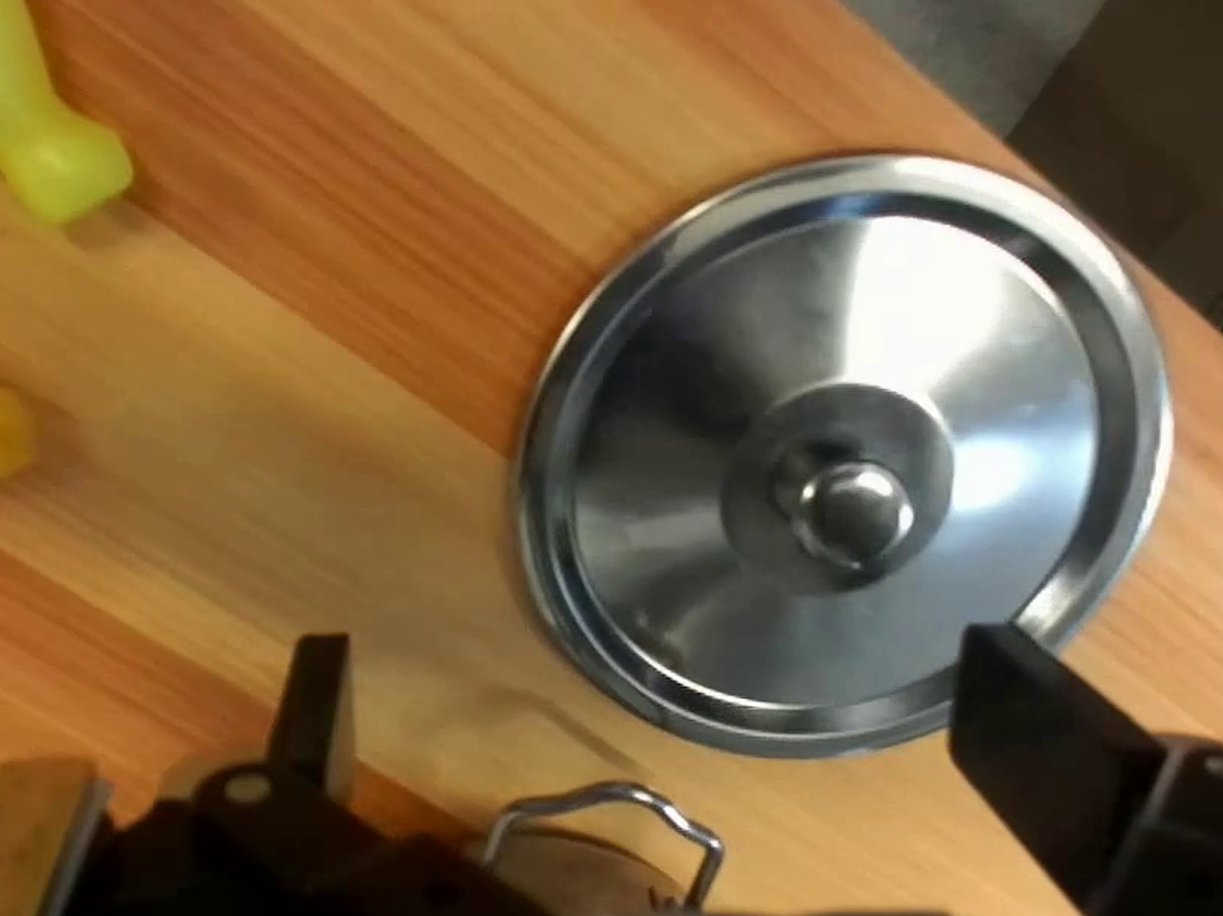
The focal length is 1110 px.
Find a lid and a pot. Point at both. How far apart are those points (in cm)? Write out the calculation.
Lid: at (684, 549), depth ~ 18.2 cm
Pot: at (568, 872), depth ~ 19.8 cm
Offset across the image ~ 6.0 cm
Depth offset = 19.8 - 18.2 = 1.6 cm
Distance = sqrt(offset across the image**2 + depth offset**2) = sqrt(6.0**2 + 1.6**2) = 6.2 cm
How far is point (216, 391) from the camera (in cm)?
17.4
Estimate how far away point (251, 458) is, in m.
0.178
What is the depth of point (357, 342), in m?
0.171
